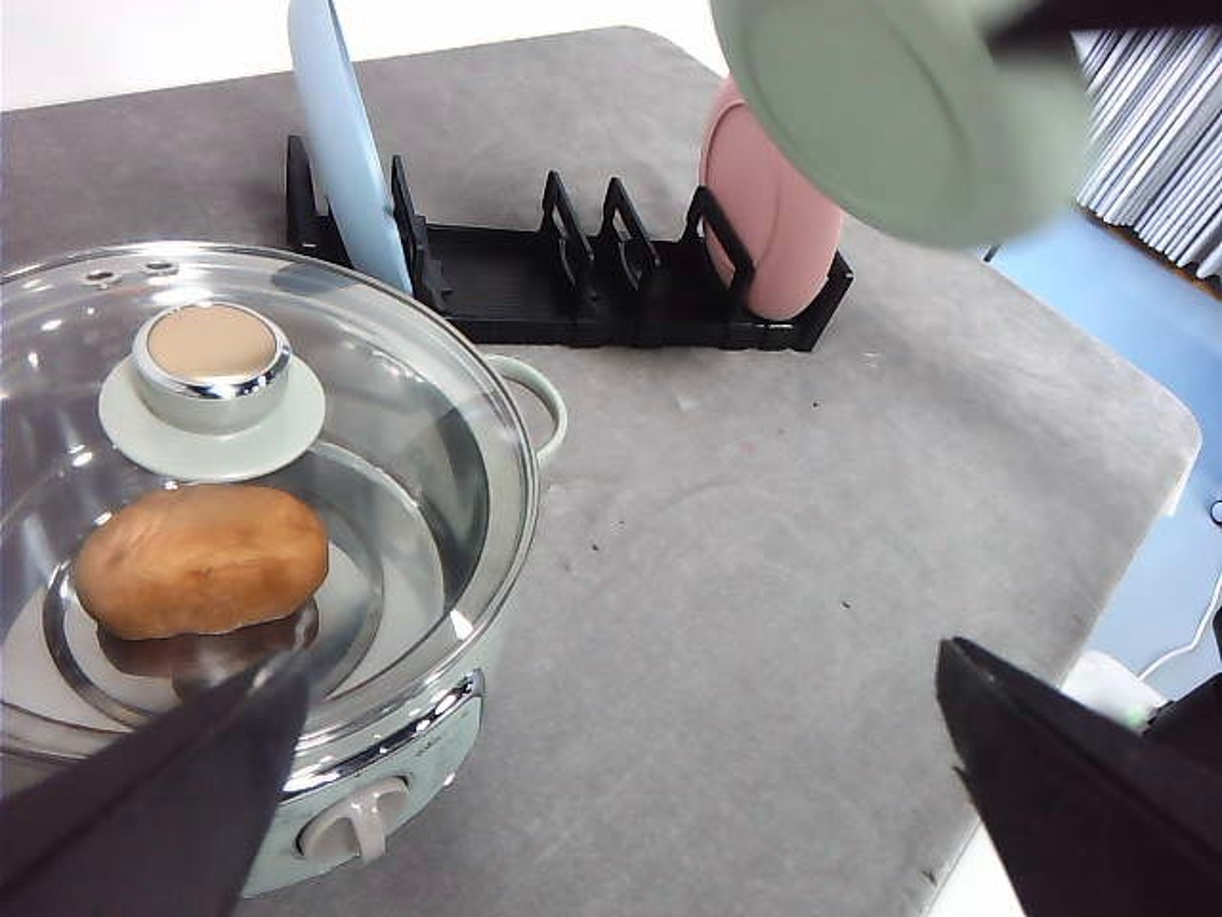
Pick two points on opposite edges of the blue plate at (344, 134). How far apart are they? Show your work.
True span: about 3.6 cm
Edge pixels: (310, 158), (374, 140)
Span in the image = sqrt((374 - 310)^2 + (158 - 140)^2) = 66 px
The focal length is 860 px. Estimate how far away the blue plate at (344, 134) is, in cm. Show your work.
Depth = focal length * true span / span in the image = 860 * 3.6 / 66 = 46.9 cm
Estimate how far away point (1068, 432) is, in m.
0.76
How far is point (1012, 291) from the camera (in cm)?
91.8
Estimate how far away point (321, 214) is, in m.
0.62
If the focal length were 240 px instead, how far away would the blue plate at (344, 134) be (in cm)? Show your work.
Depth = focal length * true span / span in the image = 240 * 3.6 / 66 = 13.1 cm
